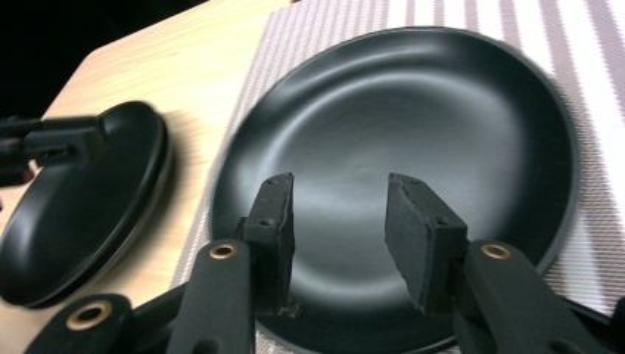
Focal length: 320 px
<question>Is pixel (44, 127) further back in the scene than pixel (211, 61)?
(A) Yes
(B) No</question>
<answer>(B)</answer>
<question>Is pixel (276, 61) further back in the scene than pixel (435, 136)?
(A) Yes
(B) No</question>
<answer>(A)</answer>
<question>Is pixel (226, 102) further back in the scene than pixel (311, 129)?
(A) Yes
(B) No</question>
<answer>(A)</answer>
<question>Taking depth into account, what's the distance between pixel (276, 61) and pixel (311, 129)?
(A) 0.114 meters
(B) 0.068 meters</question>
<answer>(A)</answer>
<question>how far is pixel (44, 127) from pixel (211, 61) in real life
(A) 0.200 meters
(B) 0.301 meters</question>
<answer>(A)</answer>
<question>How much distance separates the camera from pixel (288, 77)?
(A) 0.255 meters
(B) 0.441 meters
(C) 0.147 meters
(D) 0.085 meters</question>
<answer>(A)</answer>
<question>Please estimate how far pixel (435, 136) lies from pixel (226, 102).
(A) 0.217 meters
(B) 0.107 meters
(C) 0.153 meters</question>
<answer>(A)</answer>
